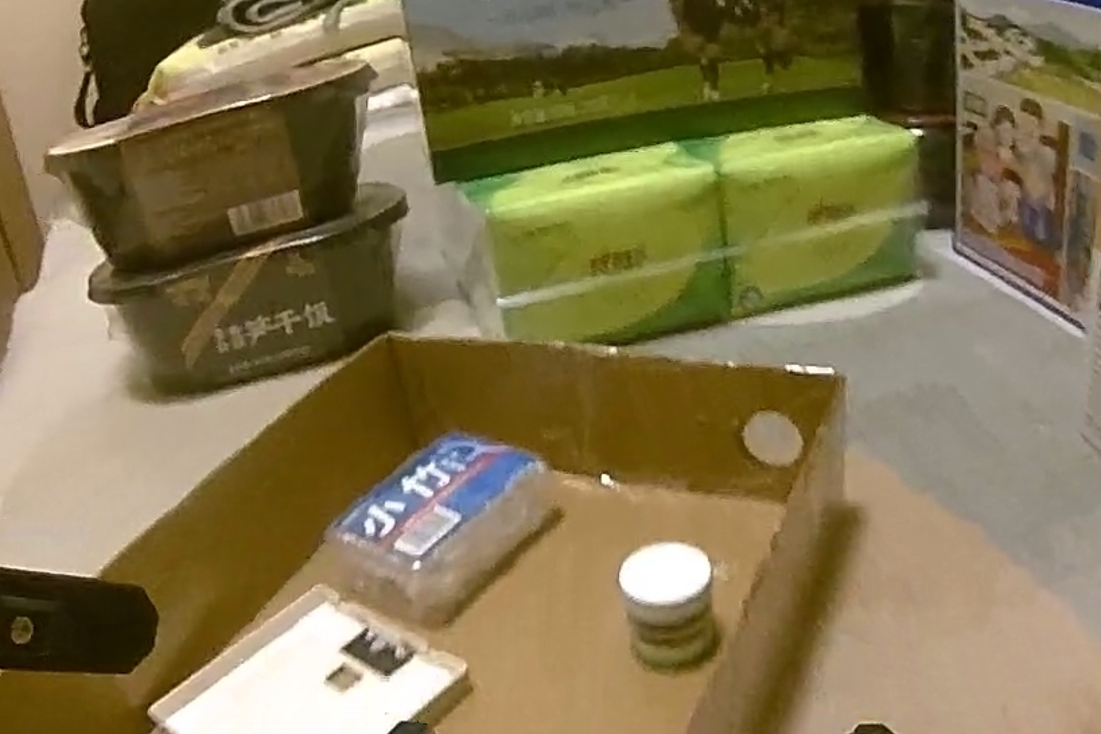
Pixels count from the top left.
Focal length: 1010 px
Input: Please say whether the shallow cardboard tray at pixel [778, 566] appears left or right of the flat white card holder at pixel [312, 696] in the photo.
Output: right
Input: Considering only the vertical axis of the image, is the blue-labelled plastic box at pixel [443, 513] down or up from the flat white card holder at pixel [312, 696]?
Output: up
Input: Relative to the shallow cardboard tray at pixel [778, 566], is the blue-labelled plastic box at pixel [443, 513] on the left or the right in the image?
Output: left
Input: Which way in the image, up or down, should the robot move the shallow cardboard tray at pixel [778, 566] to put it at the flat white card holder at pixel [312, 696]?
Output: down
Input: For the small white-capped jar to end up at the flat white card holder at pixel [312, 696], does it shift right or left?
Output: left
